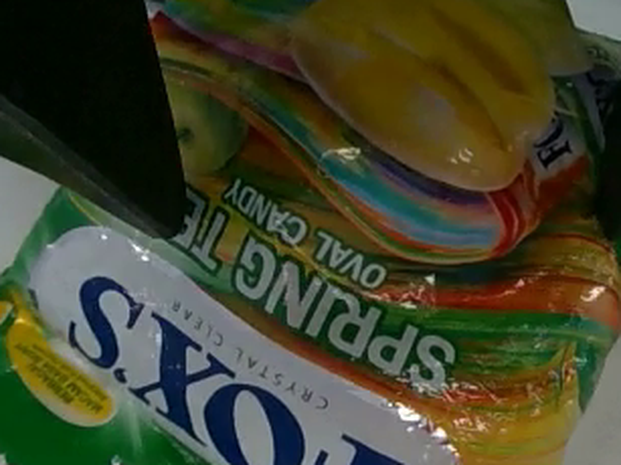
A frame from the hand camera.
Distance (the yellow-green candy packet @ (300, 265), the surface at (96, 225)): 4.4cm
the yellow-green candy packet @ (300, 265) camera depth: 13.6cm
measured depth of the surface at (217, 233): 14.3cm
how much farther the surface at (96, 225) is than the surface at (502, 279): 2.6cm
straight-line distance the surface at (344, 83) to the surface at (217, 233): 3.4cm
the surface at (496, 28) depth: 13.9cm
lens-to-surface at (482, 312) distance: 12.8cm
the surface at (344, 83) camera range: 14.1cm
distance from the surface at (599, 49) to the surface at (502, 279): 5.0cm
